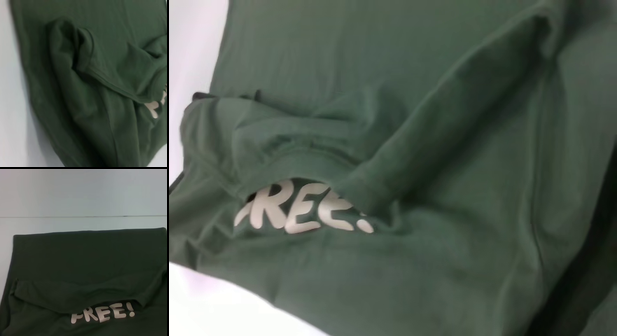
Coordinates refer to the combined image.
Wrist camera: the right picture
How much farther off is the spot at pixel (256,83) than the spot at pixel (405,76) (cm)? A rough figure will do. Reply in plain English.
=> Depth difference is 14 centimetres.
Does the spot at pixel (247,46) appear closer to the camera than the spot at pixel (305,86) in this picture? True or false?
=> False
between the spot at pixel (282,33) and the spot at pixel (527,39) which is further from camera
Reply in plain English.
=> The spot at pixel (282,33) is more distant.
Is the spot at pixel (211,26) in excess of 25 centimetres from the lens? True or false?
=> True
